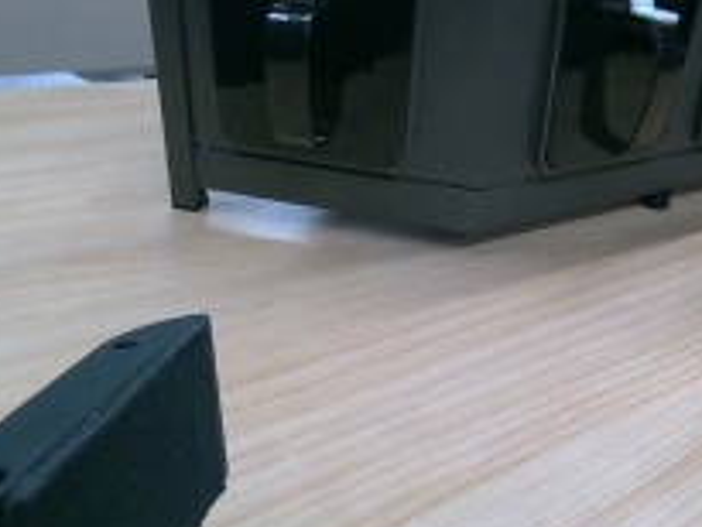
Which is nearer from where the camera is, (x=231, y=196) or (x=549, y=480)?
(x=549, y=480)

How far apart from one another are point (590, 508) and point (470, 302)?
118 mm

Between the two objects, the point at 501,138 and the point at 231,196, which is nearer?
the point at 501,138

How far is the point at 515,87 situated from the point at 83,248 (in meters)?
0.195

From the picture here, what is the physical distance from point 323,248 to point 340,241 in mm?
12

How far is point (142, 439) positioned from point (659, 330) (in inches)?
10.05

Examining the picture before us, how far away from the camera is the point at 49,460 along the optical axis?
0.068 meters

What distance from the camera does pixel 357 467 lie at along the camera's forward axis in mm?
216

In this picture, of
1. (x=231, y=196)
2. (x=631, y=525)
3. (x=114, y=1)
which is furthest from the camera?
(x=114, y=1)

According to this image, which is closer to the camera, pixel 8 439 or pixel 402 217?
pixel 8 439

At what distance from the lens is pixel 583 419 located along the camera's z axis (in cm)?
23.6

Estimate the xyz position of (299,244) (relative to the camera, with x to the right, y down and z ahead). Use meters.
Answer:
(-0.022, -0.008, 0.347)

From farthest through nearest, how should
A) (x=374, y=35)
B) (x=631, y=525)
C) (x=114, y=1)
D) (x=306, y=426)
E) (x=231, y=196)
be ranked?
(x=114, y=1)
(x=231, y=196)
(x=374, y=35)
(x=306, y=426)
(x=631, y=525)

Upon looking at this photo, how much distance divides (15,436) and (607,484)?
0.180 m

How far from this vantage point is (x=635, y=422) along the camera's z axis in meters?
0.234

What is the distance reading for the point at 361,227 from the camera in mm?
368

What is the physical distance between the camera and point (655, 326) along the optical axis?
291 millimetres

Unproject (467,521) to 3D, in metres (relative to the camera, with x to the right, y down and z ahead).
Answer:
(0.032, 0.070, 0.197)

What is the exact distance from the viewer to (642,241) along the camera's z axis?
369 mm

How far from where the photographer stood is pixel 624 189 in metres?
0.383

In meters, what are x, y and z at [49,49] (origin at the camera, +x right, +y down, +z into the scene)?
(-0.548, -0.396, 1.516)

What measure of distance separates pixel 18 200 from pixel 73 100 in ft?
0.539

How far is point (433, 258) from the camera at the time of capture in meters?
0.340
